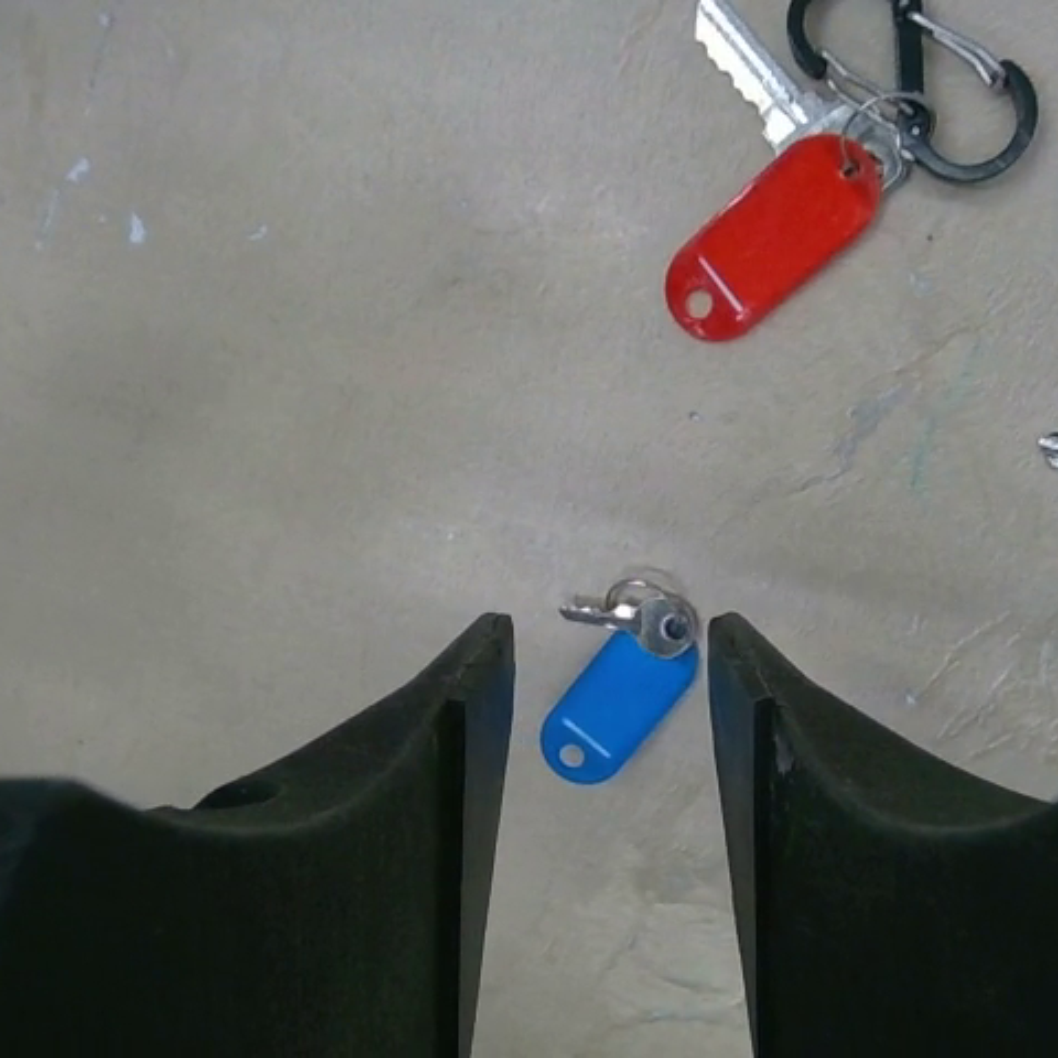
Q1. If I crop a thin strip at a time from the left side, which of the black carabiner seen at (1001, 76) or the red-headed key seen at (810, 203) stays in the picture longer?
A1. the black carabiner

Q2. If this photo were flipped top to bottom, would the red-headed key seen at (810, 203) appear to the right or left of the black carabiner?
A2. left

